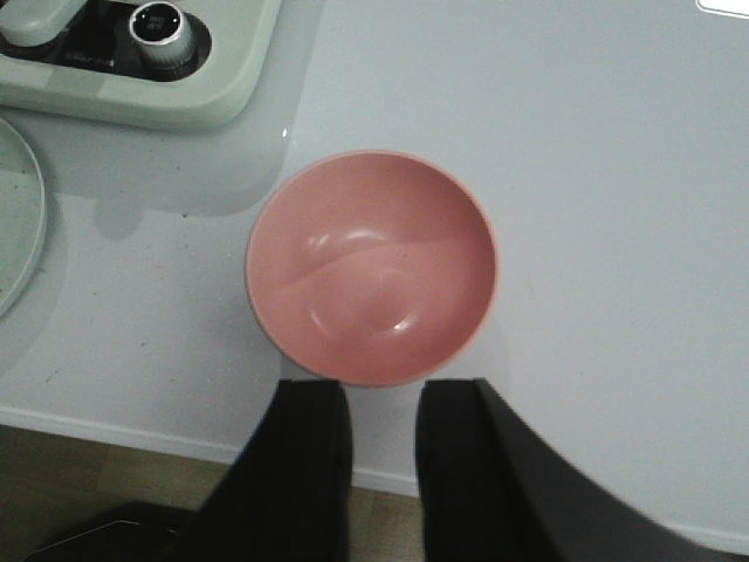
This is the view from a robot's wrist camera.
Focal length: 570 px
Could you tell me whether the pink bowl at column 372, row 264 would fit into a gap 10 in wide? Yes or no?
Yes
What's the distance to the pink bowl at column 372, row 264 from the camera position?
361 mm
